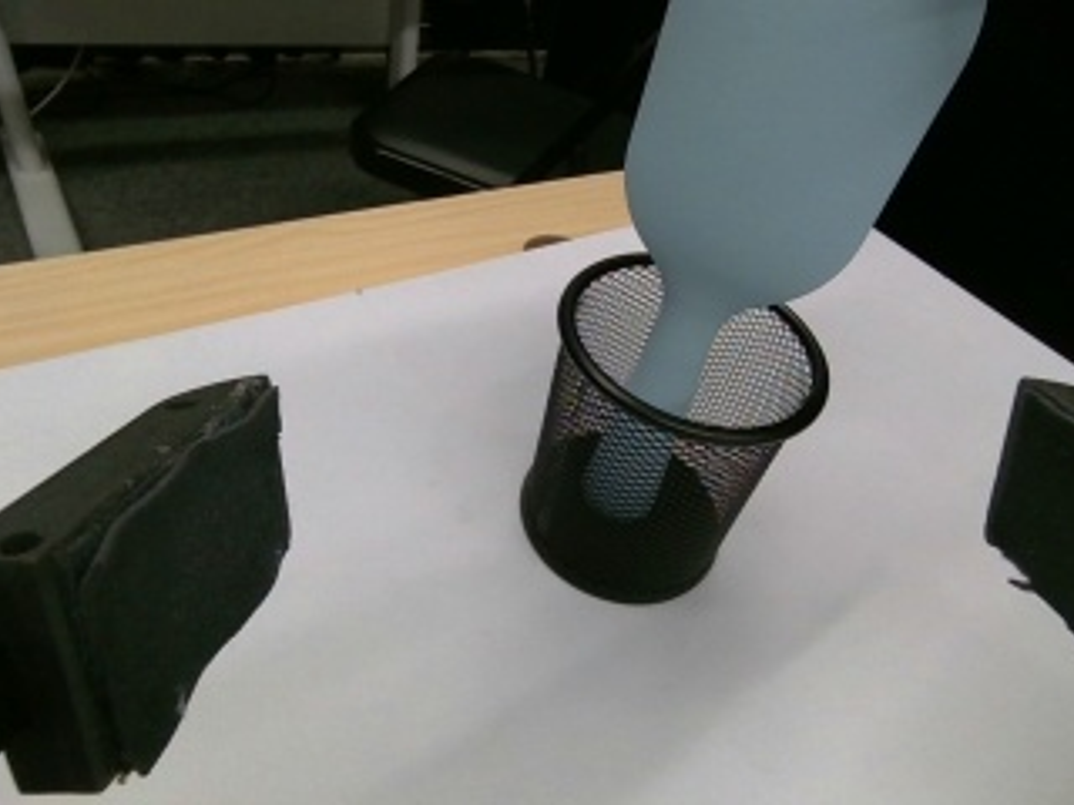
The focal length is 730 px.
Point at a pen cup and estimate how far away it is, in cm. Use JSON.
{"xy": [636, 561], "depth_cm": 25.7}
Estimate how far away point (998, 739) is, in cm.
27.0
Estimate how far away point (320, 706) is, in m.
0.22
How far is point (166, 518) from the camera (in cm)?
6.8
